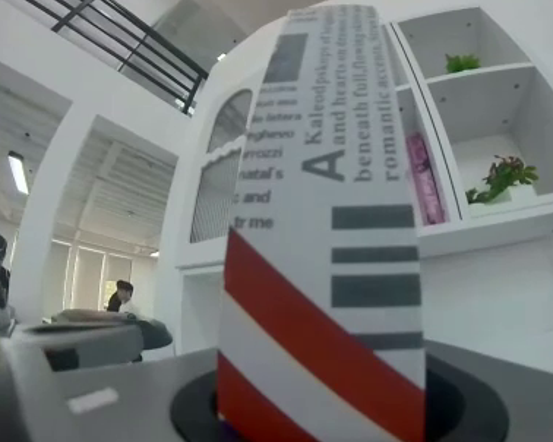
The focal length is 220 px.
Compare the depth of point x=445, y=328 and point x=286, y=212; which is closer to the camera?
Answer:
point x=286, y=212
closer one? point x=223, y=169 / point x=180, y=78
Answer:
point x=223, y=169
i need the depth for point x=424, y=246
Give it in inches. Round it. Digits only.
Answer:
14
